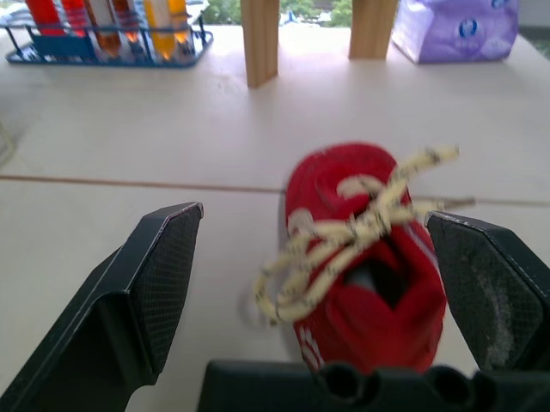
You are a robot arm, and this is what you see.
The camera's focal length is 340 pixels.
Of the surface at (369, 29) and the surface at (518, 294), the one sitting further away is the surface at (369, 29).
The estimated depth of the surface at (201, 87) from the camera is 37.6 centimeters.
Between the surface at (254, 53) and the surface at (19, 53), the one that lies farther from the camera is the surface at (19, 53).
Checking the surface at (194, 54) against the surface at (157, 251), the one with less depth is the surface at (157, 251).
